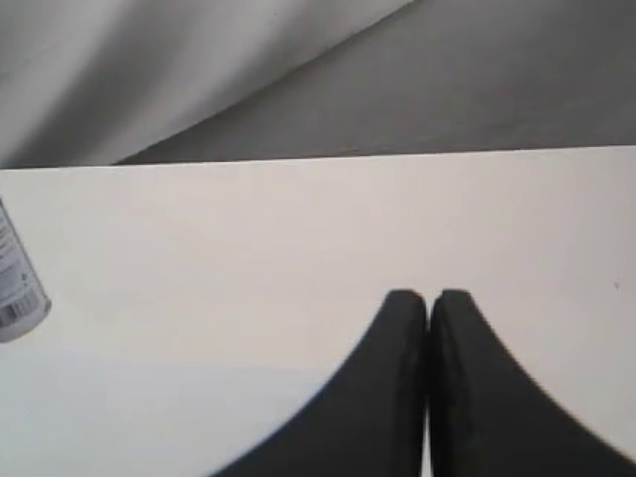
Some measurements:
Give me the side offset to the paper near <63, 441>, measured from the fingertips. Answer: Left: 20.7 centimeters.
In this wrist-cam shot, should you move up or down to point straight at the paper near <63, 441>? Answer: Down.
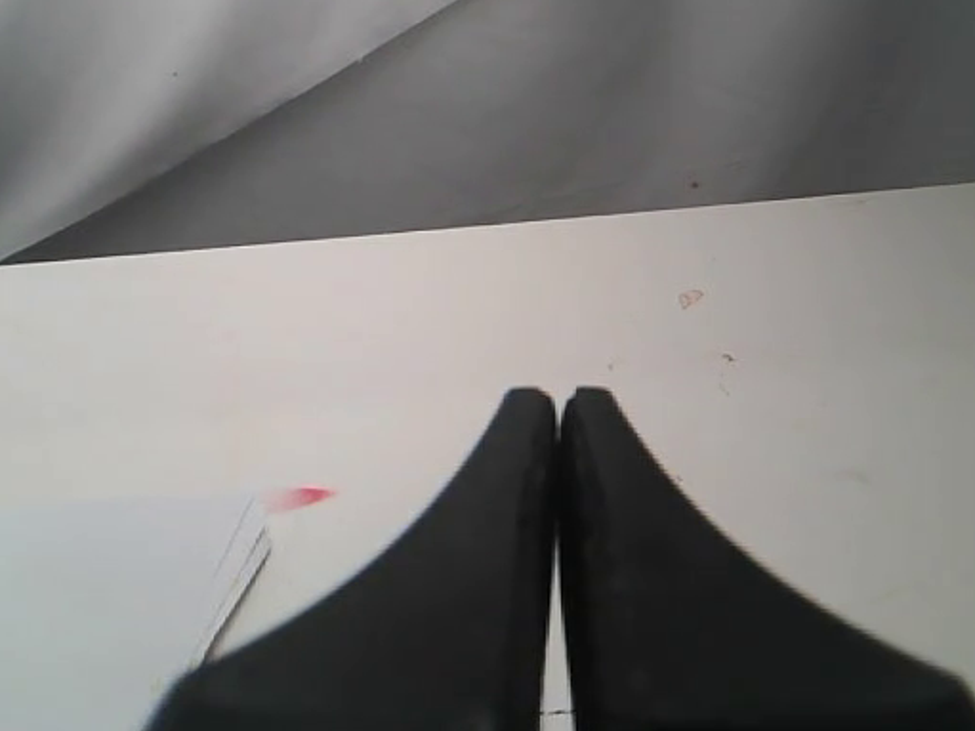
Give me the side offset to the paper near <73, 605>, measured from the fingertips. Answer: Left: 19.6 centimeters.
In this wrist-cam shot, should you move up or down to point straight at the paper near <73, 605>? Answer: Down.
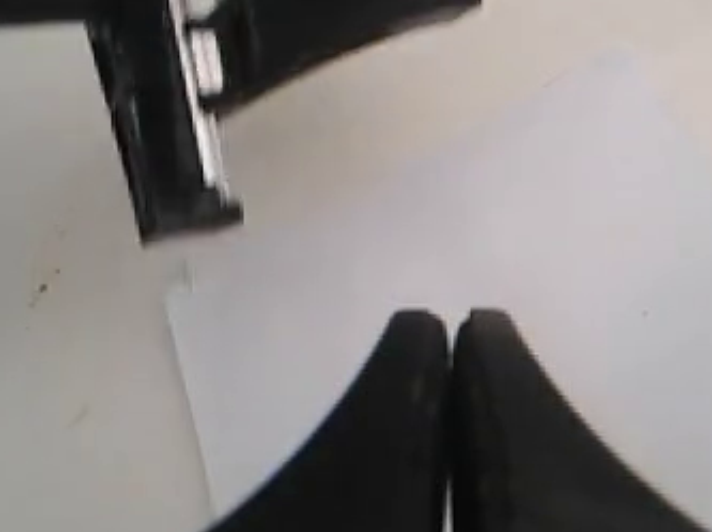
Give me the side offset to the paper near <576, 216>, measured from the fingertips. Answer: Right: 5.9 centimeters.
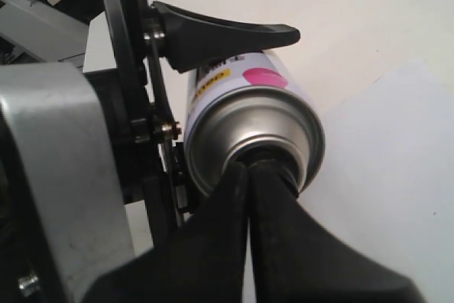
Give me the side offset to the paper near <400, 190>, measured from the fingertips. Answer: Right: 10.4 centimeters.
